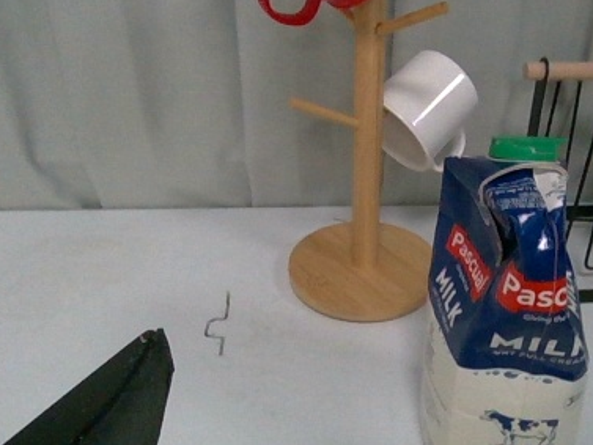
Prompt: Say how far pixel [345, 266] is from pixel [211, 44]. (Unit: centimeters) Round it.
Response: 21 cm.

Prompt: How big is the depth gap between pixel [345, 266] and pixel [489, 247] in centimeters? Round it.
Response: 24 cm.

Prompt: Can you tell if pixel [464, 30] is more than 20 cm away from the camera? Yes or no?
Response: Yes.

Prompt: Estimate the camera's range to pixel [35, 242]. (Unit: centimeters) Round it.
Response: 59 cm.

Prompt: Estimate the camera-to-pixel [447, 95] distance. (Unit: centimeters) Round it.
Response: 45 cm.

